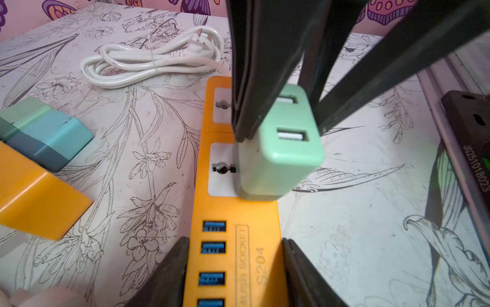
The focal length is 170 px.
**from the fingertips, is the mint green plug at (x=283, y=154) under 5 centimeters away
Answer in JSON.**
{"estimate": false}

